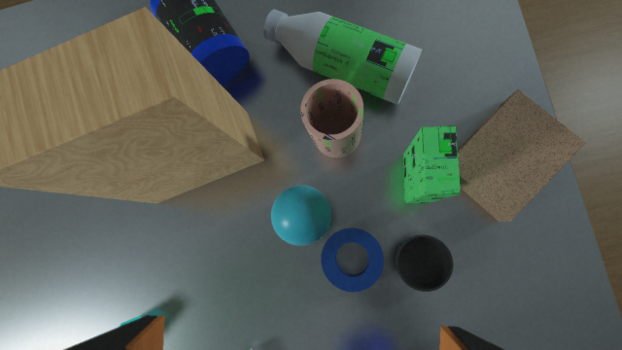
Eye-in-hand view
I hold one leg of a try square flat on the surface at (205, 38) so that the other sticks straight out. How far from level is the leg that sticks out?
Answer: about 82°
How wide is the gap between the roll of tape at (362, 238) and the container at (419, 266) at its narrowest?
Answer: about 1 centimetre
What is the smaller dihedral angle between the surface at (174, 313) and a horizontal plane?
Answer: about 0°
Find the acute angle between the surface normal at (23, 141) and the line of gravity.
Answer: about 0°
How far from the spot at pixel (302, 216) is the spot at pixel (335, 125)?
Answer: about 11 centimetres
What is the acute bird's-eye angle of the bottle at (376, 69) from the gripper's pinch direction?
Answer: about 23°
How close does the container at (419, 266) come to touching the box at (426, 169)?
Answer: about 3 centimetres
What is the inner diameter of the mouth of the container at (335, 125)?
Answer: about 4 centimetres
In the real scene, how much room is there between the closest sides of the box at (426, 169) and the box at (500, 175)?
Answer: about 1 centimetre
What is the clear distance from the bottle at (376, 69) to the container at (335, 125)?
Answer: about 2 centimetres
